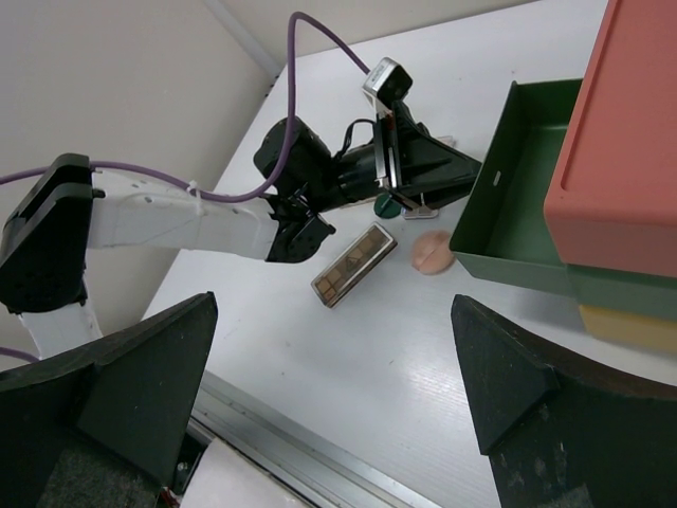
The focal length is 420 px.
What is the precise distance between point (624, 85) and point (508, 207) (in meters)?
0.170

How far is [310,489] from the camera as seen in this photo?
465 mm

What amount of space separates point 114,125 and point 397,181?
2.145ft

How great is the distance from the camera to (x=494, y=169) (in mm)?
380

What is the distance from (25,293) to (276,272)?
13.80 inches

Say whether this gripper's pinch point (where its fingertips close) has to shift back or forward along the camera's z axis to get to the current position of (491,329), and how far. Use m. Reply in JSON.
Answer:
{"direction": "back", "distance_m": 0.041}

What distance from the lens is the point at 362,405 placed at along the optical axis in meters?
0.474

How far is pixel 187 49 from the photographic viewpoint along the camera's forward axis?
0.878m

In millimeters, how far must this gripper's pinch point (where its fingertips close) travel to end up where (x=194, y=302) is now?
47

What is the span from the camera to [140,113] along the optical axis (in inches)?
32.37

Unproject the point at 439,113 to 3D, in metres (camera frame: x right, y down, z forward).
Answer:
(0.138, -0.207, 0.625)

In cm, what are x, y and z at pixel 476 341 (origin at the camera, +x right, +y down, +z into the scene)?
(3.7, 2.6, 12.1)

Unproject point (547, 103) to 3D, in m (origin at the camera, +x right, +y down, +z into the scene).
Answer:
(0.190, -0.141, 0.393)

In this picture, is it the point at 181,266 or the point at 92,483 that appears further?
the point at 181,266

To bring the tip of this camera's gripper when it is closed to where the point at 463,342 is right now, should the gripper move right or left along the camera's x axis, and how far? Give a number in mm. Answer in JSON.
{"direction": "right", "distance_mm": 43}

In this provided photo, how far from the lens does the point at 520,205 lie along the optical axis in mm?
394

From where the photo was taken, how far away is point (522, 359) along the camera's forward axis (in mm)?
89

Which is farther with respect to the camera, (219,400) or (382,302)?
(219,400)

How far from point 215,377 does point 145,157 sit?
486 mm

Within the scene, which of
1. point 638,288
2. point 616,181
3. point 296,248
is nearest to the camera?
point 616,181

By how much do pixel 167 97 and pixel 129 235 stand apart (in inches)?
24.21

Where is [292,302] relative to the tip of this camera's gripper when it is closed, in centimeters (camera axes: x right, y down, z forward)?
(-7.5, 5.6, 46.0)

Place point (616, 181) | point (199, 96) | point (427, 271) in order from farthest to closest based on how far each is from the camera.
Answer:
1. point (199, 96)
2. point (427, 271)
3. point (616, 181)

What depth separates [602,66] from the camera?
9.82 inches

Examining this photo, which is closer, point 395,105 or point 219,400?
point 395,105

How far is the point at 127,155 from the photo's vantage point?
0.812 metres

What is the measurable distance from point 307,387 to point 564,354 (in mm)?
471
